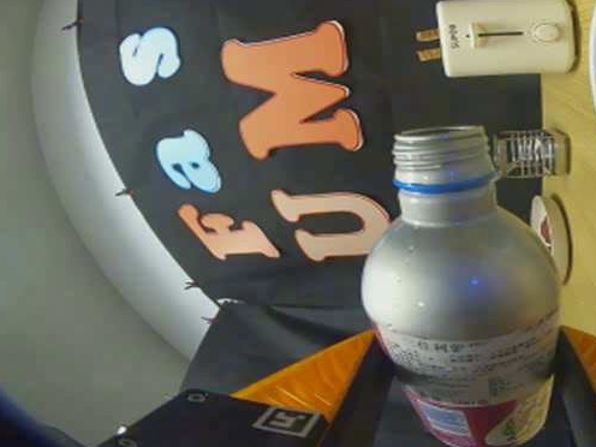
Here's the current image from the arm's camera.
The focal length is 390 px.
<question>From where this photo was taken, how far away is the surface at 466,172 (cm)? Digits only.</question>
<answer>9.2</answer>
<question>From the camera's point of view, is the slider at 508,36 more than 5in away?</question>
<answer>yep</answer>
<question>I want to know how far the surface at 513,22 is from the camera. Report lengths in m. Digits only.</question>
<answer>0.261</answer>
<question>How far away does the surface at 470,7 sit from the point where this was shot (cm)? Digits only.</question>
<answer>27.2</answer>
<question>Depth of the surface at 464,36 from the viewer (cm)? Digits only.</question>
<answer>28.5</answer>
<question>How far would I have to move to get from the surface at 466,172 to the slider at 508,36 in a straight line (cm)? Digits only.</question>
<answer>27.9</answer>
